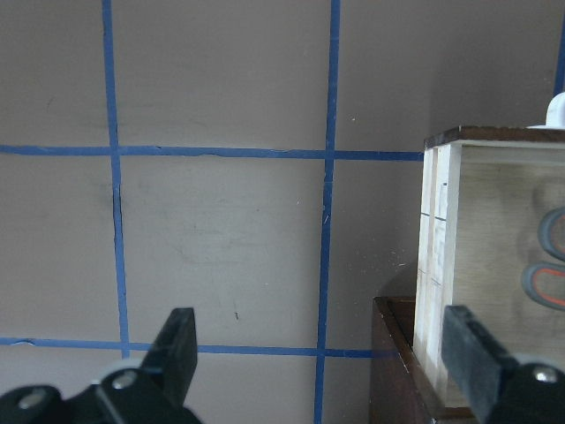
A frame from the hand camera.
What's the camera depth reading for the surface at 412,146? The range from the camera to the surface at 412,146 is 45 centimeters.
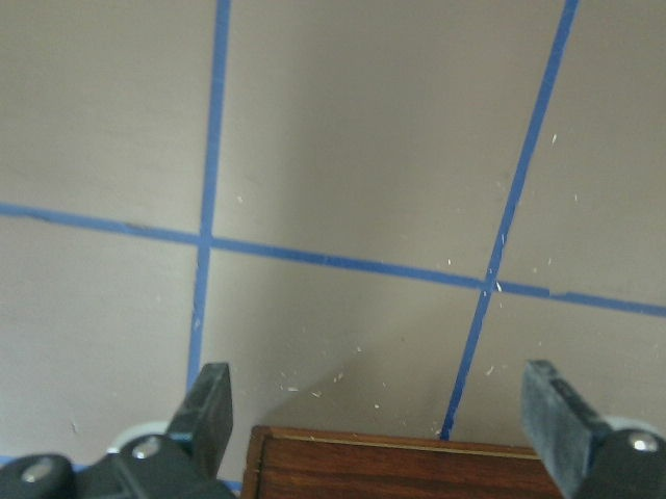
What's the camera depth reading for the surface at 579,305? The range from the camera to the surface at 579,305 is 43 centimeters.
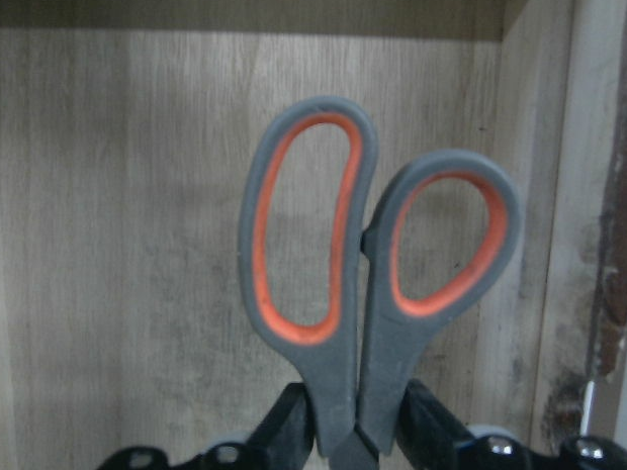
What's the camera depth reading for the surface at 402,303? The range from the camera to the surface at 402,303 is 14 centimeters.
